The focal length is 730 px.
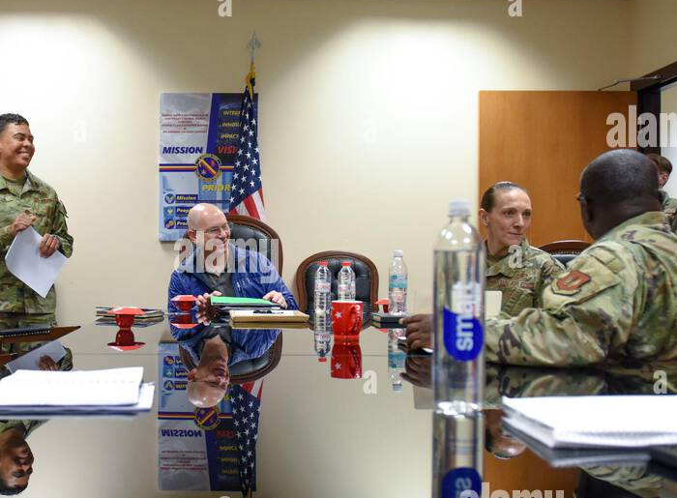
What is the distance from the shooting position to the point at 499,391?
4.07 feet

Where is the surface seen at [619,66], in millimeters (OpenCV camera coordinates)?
(2006, -1315, 5817)

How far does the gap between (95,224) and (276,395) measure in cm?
422

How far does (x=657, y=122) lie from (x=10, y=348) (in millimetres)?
4753

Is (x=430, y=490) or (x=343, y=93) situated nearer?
(x=430, y=490)

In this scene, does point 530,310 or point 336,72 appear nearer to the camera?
point 530,310

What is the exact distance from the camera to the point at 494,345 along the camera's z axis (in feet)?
5.06

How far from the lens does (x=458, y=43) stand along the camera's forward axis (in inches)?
221

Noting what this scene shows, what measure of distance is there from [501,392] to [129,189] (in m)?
4.32

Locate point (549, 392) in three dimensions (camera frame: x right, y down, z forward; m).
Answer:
(0.33, 0.23, 1.22)

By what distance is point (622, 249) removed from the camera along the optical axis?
1.54 meters

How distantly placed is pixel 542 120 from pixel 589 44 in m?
0.70

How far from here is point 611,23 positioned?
5.81 m

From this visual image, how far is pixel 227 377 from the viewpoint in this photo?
1.39 meters

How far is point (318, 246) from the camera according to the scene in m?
5.34

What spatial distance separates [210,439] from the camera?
0.87 m

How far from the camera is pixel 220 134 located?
523 centimetres

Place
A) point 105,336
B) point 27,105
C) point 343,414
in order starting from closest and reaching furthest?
point 343,414, point 105,336, point 27,105

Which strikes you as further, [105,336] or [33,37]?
[33,37]

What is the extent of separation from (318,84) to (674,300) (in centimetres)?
417

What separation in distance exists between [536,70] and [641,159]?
163 inches

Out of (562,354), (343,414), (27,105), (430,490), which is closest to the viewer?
(430,490)

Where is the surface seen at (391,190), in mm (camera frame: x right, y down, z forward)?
(361, -412, 5464)
